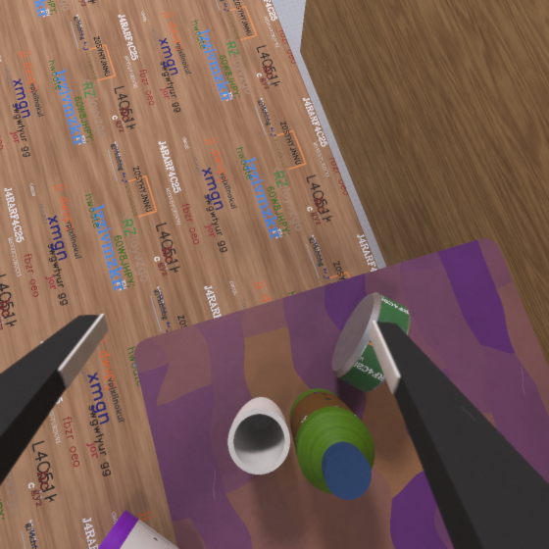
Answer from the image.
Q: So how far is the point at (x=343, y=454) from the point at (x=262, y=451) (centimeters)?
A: 9.4
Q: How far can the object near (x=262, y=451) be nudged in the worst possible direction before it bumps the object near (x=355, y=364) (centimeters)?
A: 5.7
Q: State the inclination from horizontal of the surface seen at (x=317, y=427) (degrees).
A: 55
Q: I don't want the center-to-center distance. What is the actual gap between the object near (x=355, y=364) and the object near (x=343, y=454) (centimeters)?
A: 1.7
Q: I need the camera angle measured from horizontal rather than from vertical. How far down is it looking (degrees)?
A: 81
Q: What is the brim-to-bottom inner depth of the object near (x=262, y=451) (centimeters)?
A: 7.0
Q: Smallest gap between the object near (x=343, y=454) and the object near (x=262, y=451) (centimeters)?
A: 0.5
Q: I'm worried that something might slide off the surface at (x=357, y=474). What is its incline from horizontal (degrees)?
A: 0
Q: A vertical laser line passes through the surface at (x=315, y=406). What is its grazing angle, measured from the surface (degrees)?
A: 0
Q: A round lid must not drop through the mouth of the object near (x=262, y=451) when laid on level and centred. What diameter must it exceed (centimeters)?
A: 4.0
